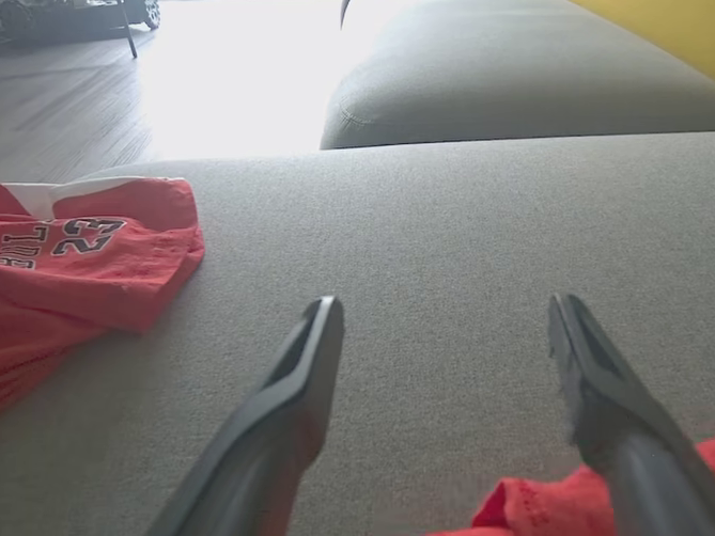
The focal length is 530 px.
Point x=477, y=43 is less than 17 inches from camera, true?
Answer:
Nope.
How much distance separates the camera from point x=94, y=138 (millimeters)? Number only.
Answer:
1496
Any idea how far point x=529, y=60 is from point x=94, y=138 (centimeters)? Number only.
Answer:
124.5
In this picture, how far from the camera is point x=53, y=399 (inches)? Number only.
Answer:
10.0
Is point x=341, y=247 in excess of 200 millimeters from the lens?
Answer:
Yep.
